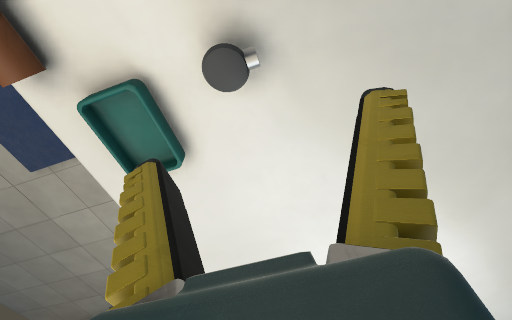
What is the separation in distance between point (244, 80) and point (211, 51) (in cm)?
4.2

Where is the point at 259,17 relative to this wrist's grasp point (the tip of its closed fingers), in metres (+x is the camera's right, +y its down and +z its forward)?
(0.001, -0.143, 0.129)

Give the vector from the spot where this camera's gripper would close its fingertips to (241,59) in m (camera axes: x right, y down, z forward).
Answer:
(-0.017, -0.094, 0.116)

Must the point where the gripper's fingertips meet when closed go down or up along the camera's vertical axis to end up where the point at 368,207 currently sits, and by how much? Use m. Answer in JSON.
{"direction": "down", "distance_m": 0.019}

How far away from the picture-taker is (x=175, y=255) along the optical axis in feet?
0.263

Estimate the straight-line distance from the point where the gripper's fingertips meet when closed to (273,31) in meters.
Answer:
0.191

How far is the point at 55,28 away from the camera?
0.891ft

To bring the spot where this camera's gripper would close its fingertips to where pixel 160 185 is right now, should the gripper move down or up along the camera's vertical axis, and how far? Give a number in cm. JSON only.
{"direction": "down", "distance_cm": 1.8}

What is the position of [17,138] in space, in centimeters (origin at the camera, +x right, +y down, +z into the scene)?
(-124.7, -11.2, 134.6)

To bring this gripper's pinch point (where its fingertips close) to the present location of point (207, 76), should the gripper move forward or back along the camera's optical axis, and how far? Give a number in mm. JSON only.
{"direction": "forward", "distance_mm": 124}

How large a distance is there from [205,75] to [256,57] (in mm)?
55

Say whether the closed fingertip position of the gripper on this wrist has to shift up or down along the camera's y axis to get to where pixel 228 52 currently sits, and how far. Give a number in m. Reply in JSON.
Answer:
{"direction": "up", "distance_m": 0.099}

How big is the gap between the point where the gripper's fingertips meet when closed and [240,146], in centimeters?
21.8

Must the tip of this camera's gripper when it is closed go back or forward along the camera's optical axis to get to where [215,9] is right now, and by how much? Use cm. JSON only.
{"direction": "forward", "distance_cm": 12.4}

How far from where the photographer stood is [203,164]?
373 millimetres

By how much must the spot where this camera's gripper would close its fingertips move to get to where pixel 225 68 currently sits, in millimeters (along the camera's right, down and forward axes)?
(-33, -86, 120)

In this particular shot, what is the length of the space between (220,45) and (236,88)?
4.4 centimetres

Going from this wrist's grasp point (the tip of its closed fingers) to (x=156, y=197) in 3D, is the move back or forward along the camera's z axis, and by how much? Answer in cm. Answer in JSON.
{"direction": "back", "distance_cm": 3.2}

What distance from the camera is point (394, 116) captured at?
0.315 feet

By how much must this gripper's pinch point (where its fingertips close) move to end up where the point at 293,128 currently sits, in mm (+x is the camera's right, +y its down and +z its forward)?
(48, -36, 203)
